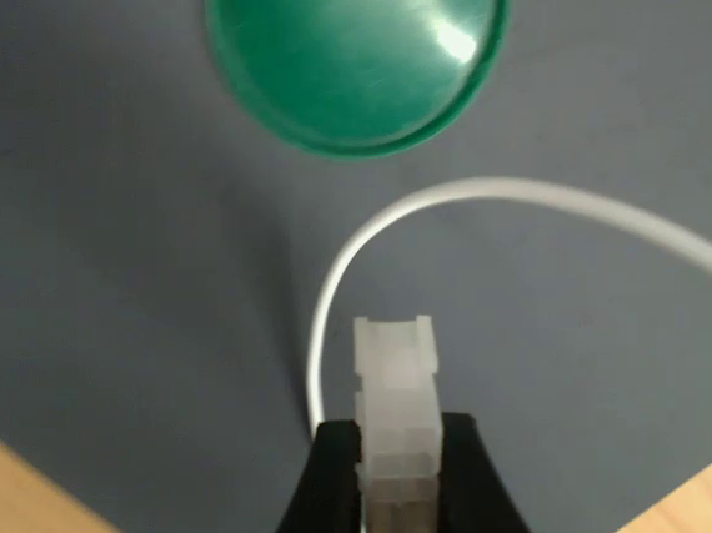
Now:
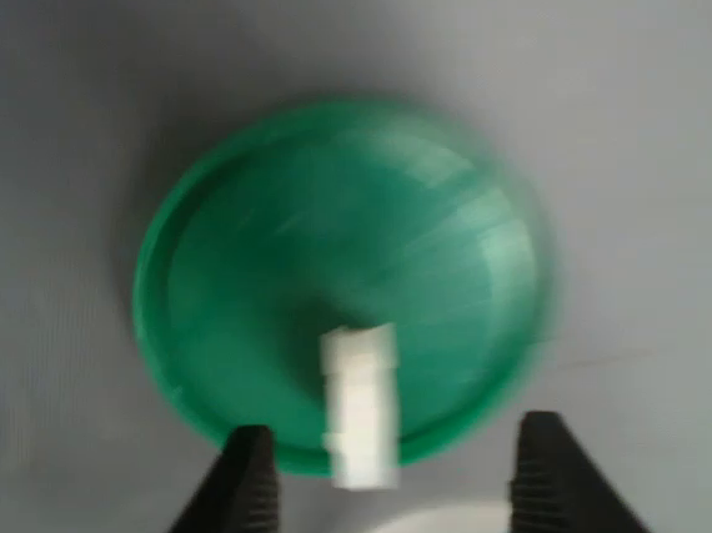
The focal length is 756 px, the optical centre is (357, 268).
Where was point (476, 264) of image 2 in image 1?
out of view
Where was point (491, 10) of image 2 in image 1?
out of view
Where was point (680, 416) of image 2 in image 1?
[626, 100]
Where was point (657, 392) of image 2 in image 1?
[607, 79]
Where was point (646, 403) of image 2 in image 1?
[600, 90]
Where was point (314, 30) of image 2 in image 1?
out of view
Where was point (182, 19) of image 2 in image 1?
out of view
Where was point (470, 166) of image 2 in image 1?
out of view
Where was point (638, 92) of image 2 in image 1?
out of view
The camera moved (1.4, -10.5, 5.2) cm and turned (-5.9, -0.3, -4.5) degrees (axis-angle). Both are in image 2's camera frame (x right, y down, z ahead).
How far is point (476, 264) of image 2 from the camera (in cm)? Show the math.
Match in image 1: out of view, so can't triangulate
Depth by eye ≈ 15.8 cm
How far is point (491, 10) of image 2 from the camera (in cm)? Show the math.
Match in image 1: out of view, so can't triangulate
Depth by eye ≈ 13.3 cm
